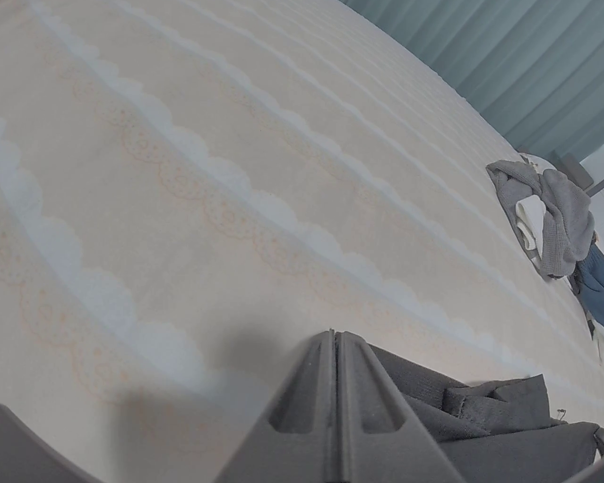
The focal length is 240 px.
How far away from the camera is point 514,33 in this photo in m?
0.656

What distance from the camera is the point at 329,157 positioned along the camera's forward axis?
16.0cm

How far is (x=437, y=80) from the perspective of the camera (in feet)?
2.283

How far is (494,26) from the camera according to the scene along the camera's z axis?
0.687 m

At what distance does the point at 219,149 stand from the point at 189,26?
165 millimetres

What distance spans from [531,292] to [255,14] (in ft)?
1.628

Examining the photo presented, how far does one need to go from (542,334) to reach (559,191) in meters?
0.248

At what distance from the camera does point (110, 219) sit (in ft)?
0.282

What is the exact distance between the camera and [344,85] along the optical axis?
9.16 inches

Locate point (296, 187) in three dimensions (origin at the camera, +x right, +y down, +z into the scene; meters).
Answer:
(-0.003, -0.030, 0.135)

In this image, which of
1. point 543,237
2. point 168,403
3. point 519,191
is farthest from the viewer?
point 519,191

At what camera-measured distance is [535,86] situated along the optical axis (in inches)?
30.35

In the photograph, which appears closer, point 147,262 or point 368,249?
point 147,262

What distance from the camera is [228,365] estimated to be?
83 millimetres

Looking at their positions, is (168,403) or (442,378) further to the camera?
(442,378)

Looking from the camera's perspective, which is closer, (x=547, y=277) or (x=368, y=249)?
(x=368, y=249)

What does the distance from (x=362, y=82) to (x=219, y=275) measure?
29.3 centimetres

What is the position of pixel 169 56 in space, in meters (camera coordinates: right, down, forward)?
(-0.101, -0.129, 0.138)

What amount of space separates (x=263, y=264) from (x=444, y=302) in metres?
0.118

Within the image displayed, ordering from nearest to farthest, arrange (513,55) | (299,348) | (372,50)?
1. (299,348)
2. (372,50)
3. (513,55)

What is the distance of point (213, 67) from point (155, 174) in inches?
4.36

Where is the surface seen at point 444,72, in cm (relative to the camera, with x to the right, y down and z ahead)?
(75.0, -90.2, 98.1)

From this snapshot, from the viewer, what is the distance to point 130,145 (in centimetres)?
10.1
